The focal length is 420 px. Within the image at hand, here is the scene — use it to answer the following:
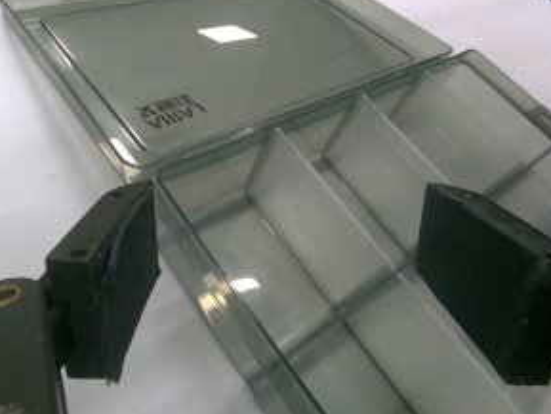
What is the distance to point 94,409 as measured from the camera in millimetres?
121

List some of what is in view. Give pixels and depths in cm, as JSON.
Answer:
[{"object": "box", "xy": [338, 224], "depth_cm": 14.4}]

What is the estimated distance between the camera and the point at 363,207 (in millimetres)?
199

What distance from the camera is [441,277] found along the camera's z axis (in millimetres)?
83

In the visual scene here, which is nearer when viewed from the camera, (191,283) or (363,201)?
(191,283)

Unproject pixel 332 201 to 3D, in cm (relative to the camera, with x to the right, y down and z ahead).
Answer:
(1.9, -0.2, 14.2)

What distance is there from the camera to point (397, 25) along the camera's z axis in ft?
0.985

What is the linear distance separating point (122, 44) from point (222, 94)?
0.057m

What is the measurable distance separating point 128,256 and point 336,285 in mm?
95

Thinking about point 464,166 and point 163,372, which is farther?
point 464,166

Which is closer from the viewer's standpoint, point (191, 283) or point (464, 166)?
point (191, 283)

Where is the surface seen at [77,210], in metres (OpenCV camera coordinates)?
(-0.075, 0.001, 0.152)

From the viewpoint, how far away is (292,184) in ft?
0.505

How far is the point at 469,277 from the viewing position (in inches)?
2.94

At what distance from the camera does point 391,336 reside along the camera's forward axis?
145mm

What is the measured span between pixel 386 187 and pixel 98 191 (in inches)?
4.79

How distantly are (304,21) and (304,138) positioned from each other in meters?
0.117

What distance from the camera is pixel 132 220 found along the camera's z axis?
0.082 m
